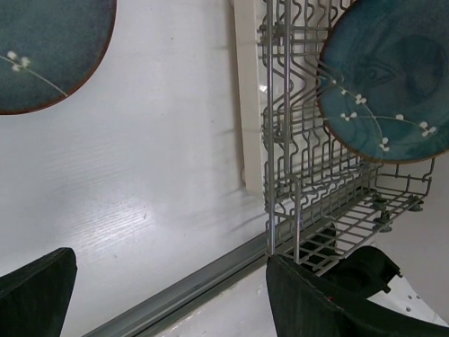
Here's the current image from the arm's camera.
From this vantage point, how far off is the teal plate @ x=395, y=92? (in cm)
=> 42.9
Where's the teal plate @ x=395, y=92 relative to the claw, left or right?
=> right
